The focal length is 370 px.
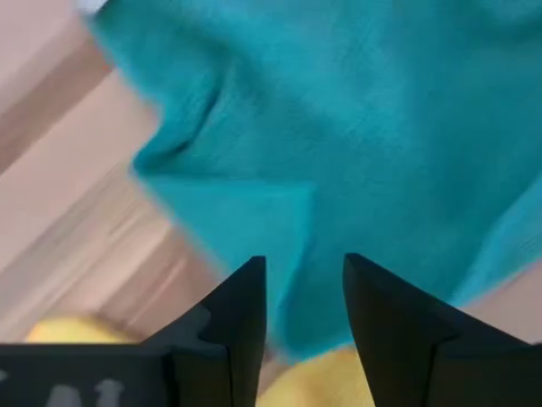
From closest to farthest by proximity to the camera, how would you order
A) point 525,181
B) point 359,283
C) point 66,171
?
point 359,283
point 525,181
point 66,171

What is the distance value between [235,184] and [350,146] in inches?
2.42

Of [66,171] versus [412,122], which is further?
[66,171]

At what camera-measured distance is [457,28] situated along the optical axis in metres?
0.179

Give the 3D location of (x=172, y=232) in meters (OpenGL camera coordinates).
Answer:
(-0.052, -0.015, -0.192)

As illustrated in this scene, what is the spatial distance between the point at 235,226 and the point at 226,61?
8.8 centimetres

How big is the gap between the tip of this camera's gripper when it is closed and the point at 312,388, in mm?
89

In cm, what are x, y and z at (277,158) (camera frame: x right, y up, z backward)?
(0.3, 2.3, -18.8)

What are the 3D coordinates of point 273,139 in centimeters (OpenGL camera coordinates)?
(0.1, 3.3, -18.9)

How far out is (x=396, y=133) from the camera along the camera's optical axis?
0.180m

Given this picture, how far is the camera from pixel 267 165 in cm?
18.9

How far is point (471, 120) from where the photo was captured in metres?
0.177

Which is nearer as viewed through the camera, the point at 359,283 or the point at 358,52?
the point at 359,283

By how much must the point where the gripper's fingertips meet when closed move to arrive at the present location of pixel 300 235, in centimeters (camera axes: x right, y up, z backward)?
(0.5, 0.4, -7.2)

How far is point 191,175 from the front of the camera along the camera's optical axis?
19.2 cm

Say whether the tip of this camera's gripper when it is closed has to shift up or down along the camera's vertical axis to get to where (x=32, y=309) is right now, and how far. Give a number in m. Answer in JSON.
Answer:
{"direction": "down", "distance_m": 0.038}

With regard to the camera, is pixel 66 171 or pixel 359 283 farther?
pixel 66 171

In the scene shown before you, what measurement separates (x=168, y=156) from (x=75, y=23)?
10.2 centimetres

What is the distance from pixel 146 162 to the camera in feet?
0.636

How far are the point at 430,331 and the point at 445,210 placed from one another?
5.10 inches

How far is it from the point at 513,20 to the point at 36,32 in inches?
10.15

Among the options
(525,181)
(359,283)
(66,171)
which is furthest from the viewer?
(66,171)

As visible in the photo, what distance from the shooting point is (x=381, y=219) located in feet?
0.587

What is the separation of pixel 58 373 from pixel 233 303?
0.131 feet

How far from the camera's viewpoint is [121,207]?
19.7 centimetres

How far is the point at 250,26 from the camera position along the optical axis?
0.191 m

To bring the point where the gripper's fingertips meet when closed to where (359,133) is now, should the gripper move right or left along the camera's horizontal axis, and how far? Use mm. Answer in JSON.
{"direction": "right", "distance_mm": 35}
